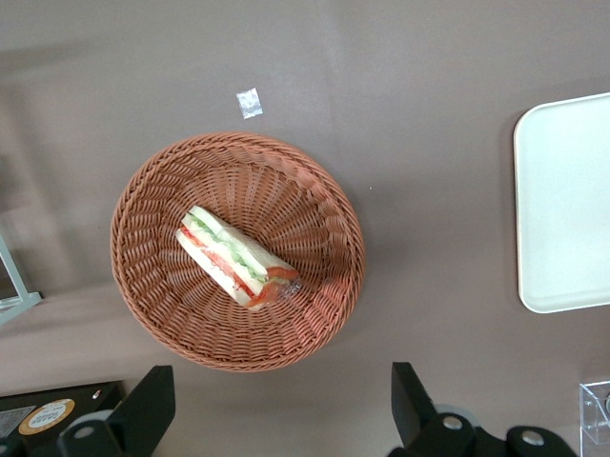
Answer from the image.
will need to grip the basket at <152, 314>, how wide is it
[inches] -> 11.7
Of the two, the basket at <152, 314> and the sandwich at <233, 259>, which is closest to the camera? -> sandwich
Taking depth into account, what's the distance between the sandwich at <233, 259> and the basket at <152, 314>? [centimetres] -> 16.3
